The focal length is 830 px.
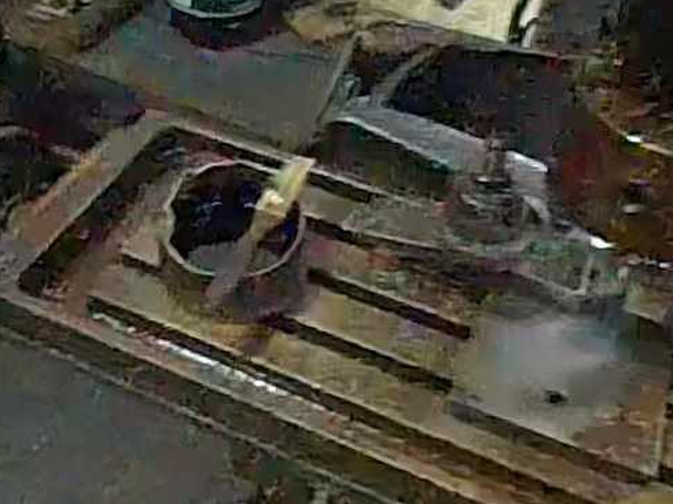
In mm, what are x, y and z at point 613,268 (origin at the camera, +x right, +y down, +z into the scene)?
(188, 11, 571)

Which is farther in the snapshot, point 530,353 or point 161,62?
point 161,62

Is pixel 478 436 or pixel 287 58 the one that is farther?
pixel 287 58

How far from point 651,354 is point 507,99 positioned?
0.248m

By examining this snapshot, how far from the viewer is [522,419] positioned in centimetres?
52.8

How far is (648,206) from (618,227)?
0.92 inches

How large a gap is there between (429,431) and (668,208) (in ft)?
0.712

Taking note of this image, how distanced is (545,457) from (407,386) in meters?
0.099

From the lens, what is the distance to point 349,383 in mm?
562

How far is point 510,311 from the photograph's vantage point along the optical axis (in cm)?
58.0

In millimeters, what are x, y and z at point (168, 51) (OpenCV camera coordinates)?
(-339, -404, 1644)

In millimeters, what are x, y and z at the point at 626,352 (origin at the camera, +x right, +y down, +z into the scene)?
(197, 68, 572)

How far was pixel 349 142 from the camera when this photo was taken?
73.9 cm

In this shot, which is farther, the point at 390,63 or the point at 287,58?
the point at 287,58

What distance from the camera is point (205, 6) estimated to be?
5.110ft

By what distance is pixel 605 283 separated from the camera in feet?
1.875

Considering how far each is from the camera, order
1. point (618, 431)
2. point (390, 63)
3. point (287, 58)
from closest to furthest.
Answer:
point (618, 431), point (390, 63), point (287, 58)

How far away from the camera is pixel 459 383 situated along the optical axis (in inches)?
23.06

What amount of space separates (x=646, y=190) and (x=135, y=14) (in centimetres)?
132.3

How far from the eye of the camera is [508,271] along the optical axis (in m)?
0.577

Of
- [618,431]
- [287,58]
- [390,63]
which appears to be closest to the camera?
[618,431]

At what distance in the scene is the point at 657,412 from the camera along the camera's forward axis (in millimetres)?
546

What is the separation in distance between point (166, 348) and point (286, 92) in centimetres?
113.8
